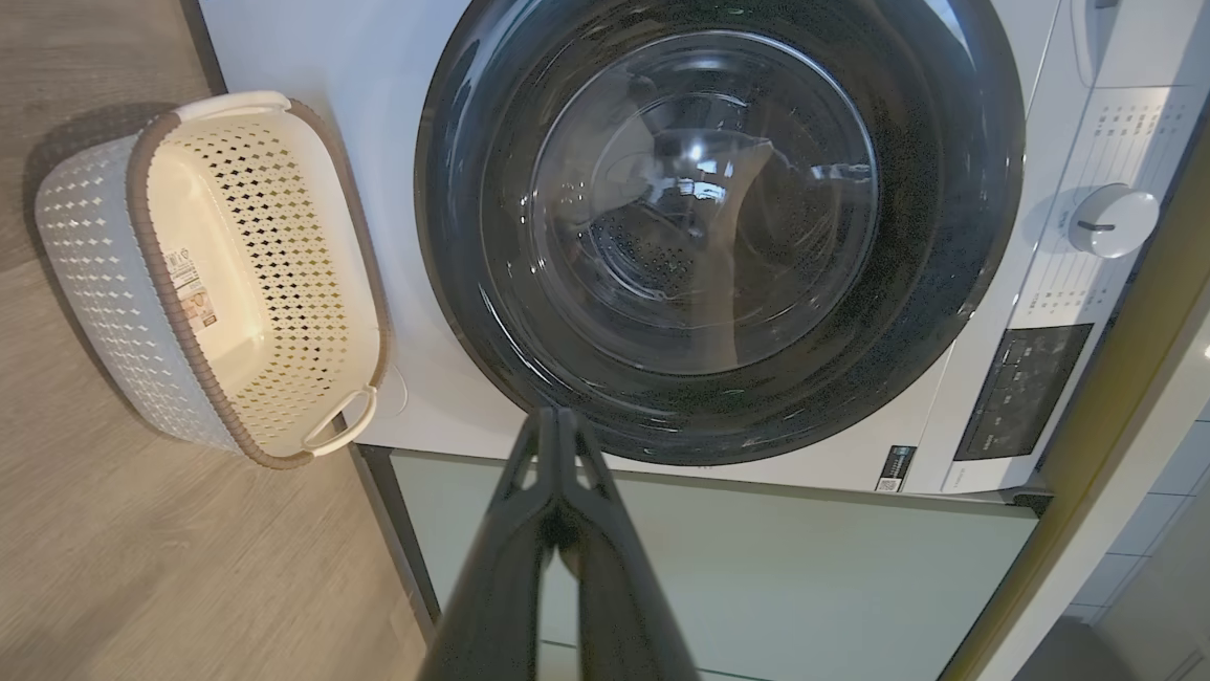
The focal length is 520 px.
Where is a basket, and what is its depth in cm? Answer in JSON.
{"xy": [203, 269], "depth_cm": 51.0}
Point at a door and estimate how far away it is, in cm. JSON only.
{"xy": [717, 217], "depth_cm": 46.1}
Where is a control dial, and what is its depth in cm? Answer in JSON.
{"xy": [1108, 219], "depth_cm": 39.5}
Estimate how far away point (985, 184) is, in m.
0.36
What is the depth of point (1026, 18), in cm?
35.1
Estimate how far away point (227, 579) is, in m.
0.55
